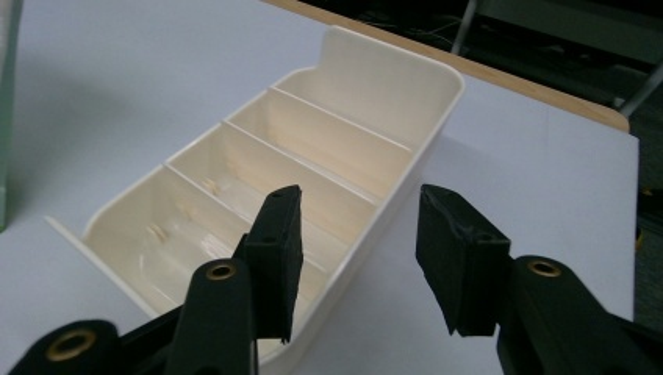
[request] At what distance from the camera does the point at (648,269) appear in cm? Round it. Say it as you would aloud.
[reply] One hundred one centimetres
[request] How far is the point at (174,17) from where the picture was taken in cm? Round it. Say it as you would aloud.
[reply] Forty-five centimetres
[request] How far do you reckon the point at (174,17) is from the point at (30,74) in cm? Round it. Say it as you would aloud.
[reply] Eighteen centimetres
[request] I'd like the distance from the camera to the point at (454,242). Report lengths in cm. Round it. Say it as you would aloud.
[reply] Seven centimetres
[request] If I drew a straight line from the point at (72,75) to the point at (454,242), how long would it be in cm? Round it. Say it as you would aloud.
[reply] Forty-three centimetres
